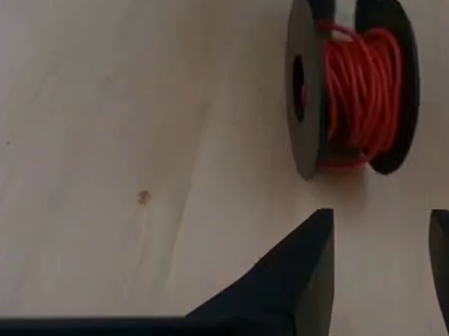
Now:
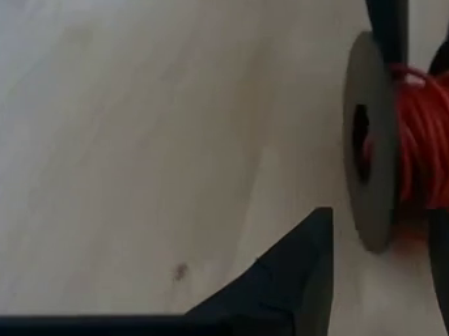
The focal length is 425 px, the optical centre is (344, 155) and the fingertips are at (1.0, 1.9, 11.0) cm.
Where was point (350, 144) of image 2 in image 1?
[290, 87]
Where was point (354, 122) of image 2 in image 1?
[293, 70]
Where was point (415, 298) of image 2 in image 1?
[348, 225]
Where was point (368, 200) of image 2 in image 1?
[303, 136]
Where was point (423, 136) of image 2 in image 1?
[347, 84]
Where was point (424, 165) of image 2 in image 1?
[348, 107]
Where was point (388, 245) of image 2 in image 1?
[319, 174]
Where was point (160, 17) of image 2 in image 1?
out of view
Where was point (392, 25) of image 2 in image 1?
out of view
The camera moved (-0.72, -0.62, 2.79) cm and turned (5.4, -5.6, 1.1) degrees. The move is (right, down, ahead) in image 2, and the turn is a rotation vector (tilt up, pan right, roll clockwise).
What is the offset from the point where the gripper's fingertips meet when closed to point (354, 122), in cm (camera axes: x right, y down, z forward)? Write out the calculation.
In image 1: (293, 70)
Lens distortion: small
Corrected for the turn = (293, 70) rotated by (-5.4, 5.6, -1.1) degrees = (334, 112)
Disparity in x = 334 − 354 = -20 px
Pixels from centre = 334 − 344 = -10 px
Depth = (focal length × move right − pixels from centre × move ahead) ÷ disparity = (425 × (-0.72) − (-10) × 2.79) ÷ (-20) = (-306 − (-27.9)) ÷ (-20) = -278.1 ÷ (-20) = 13.9 cm
Right of the camera = (x − centre x) × depth ÷ focal length = (354 − 344) × 13.9 ÷ 425 = 0.3 cm
Down from the camera = (y − centre y) × depth ÷ focal length = (122 − 155) × 13.9 ÷ 425 = -1.1 cm
Offset = (right, down, depth) − fingertips = (0.3, -1.1, 13.9) − (1.0, 1.9, 11.0) = (-0.7, -3.0, 2.9) cm
Between the fingers? no
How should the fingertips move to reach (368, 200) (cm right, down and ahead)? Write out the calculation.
In image 1: (303, 136)
Lens distortion: small
Corrected for the turn = (303, 136) rotated by (-5.4, 5.6, -1.1) degrees = (345, 176)
Disparity in y = 176 − 200 = -24 px
Pixels from centre = 176 − 155 = 21 px
Depth = (focal length × move down − pixels from centre × move ahead) ÷ disparity = (425 × (-0.62) − 21 × 2.79) ÷ (-24) = (-263.5 − 58.59) ÷ (-24) = -322.09 ÷ (-24) = 13.4 cm
Right of the camera = (x − centre x) × depth ÷ focal length = (368 − 344) × 13.4 ÷ 425 = 0.8 cm
Down from the camera = (y − centre y) × depth ÷ focal length = (200 − 155) × 13.4 ÷ 425 = 1.4 cm
Offset = (right, down, depth) − fingertips = (0.8, 1.4, 13.4) − (1.0, 1.9, 11.0) = (-0.2, -0.5, 2.4) cm
Between the fingers? no
